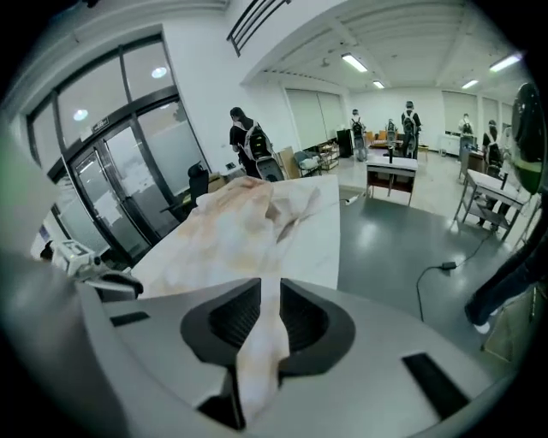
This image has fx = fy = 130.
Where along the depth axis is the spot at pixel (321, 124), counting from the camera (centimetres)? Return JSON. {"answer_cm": 379.3}
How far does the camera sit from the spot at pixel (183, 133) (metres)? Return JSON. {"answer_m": 1.957}
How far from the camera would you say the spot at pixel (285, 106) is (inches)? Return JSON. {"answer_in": 106.2}
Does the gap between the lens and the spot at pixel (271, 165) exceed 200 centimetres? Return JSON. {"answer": false}
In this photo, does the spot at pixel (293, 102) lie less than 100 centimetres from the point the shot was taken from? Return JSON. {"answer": false}
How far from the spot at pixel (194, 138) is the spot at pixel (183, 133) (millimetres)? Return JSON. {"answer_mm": 247}
